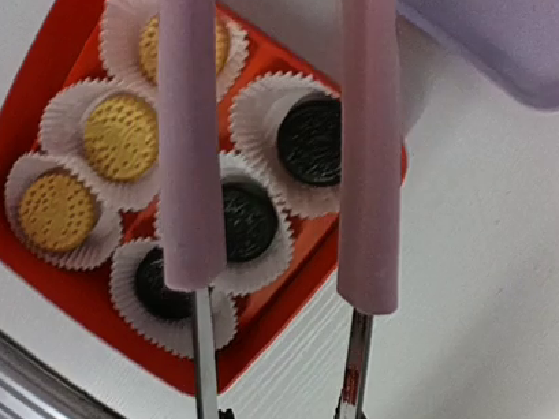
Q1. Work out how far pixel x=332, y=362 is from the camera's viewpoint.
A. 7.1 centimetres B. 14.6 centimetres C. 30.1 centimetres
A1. C. 30.1 centimetres

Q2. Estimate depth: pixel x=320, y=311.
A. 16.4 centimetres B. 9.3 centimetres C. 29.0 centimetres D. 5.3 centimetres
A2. C. 29.0 centimetres

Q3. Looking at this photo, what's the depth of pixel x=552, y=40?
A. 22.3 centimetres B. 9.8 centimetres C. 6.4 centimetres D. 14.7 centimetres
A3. A. 22.3 centimetres

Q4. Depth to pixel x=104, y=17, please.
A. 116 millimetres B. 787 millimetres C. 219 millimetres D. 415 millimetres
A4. C. 219 millimetres

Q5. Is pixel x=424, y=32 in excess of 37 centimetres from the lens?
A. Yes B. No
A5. B. No

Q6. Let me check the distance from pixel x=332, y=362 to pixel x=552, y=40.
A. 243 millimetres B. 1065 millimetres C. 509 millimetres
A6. A. 243 millimetres

